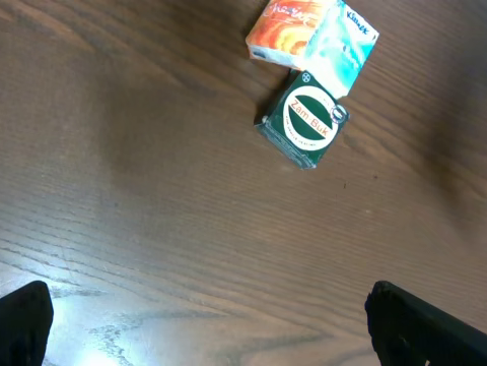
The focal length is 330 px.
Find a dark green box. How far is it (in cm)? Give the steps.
Location: (303, 120)
Endpoints: (281, 151), (329, 94)
Apparent size = √((329 - 281)² + (151 - 94)²) = 75 px
Real size ≈ 6.5 cm
Depth = focal length · real size / apparent size = 330 · 6.5 / 75 = 28.6 cm
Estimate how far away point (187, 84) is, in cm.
28.1
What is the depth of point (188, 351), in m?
0.284
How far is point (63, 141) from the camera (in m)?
0.256
